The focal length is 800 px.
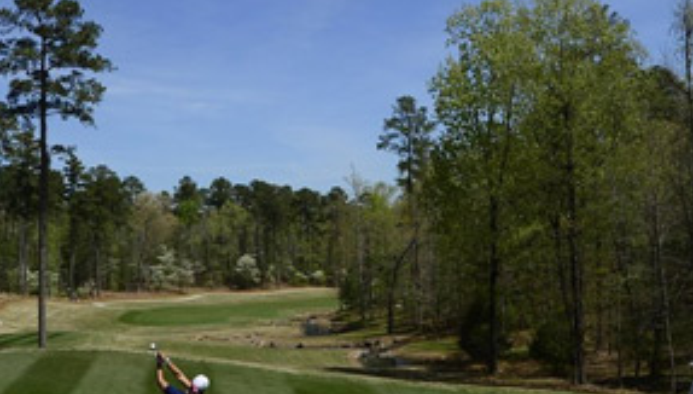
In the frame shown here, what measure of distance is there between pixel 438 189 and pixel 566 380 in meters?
11.1

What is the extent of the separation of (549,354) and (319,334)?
1384 inches

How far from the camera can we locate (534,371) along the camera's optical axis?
41890 millimetres

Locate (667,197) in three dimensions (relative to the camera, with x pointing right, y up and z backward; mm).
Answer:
(15992, -2, -38316)

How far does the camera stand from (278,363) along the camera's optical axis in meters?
43.3

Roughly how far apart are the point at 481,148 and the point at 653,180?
8.11 m

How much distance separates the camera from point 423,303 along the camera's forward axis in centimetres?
6866

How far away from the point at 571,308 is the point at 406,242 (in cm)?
3813

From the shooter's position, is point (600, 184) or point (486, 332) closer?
point (600, 184)

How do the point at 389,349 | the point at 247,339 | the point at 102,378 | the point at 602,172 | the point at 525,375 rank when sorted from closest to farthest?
the point at 102,378
the point at 602,172
the point at 525,375
the point at 389,349
the point at 247,339

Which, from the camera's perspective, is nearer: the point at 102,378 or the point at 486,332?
the point at 102,378

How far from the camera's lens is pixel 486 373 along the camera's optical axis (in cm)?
3952

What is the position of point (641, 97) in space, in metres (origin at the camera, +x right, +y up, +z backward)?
(13.38, 4.50, -35.07)

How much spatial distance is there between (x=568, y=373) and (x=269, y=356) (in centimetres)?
1791

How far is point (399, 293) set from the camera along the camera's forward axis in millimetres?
75928

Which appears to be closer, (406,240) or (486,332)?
(486,332)

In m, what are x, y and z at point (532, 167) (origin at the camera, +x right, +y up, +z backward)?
(8.26, 1.28, -34.80)

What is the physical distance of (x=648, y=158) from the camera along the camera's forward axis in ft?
116

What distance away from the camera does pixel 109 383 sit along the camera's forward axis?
22313mm

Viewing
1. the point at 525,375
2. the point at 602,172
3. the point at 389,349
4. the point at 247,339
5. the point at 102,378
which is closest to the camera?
the point at 102,378

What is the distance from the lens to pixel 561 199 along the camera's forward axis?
3473 centimetres

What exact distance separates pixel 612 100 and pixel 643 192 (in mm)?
4942

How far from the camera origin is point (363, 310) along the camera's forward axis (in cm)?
7834
